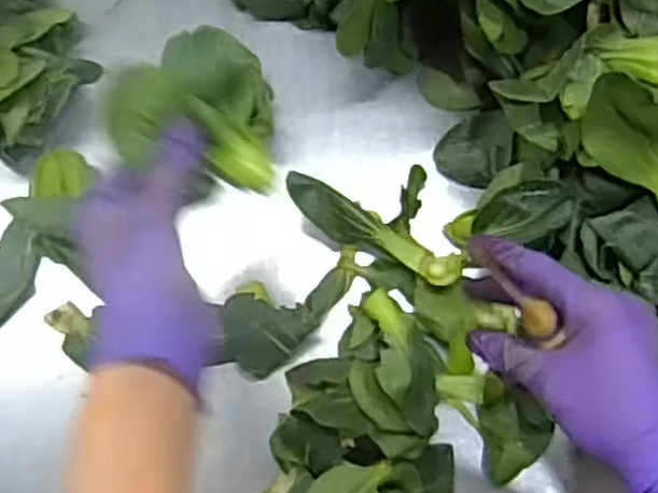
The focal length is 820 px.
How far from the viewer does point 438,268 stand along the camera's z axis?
0.606 metres

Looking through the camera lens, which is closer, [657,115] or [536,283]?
[536,283]

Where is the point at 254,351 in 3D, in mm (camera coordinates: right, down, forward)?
(-53, 76, 590)

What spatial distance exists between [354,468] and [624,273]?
0.229m

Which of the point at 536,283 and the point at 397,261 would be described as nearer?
the point at 536,283

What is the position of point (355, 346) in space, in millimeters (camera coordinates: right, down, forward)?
(19, 71, 585)

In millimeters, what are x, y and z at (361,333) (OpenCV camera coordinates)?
(23, 62, 587)

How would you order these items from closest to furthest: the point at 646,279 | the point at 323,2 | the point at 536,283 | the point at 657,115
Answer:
the point at 536,283 → the point at 657,115 → the point at 646,279 → the point at 323,2

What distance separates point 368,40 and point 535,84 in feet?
0.477

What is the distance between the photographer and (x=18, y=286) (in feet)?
2.008

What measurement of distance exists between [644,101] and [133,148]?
0.971 feet

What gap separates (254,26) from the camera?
681 mm

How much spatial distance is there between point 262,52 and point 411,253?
216 millimetres

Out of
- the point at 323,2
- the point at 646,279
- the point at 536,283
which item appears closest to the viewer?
the point at 536,283

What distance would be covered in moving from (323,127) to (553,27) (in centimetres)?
19.1

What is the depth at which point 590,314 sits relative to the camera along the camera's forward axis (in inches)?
16.26

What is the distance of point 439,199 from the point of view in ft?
2.069

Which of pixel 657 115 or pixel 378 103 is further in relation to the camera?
pixel 378 103

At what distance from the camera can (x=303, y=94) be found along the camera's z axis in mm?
664

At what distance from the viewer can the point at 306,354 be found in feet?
2.011

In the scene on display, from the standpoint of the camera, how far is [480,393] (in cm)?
58.7

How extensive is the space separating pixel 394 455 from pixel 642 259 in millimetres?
215

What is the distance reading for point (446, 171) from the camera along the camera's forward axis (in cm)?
63.0
